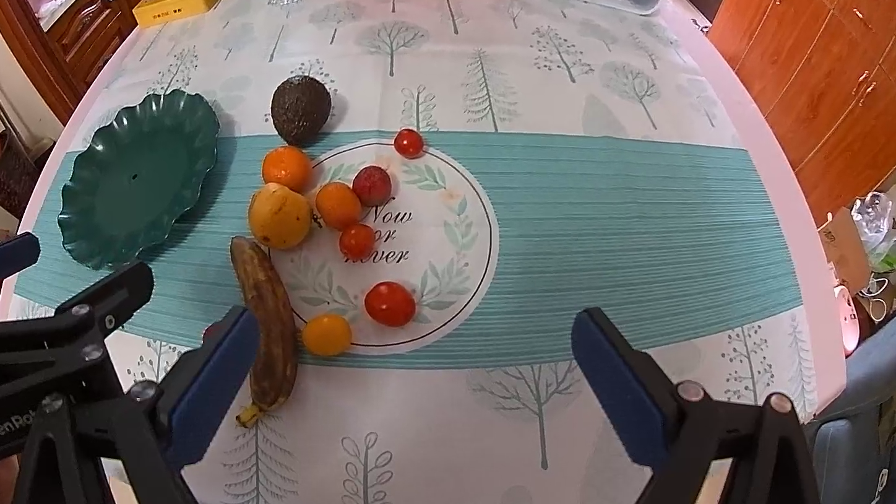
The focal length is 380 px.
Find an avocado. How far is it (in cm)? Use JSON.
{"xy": [302, 102], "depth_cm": 33.6}
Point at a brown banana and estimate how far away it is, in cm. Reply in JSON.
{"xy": [275, 368], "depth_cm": 23.3}
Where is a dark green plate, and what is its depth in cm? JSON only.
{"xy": [141, 172], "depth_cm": 35.3}
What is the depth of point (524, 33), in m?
0.483
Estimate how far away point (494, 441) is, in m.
0.230
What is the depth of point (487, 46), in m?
0.463
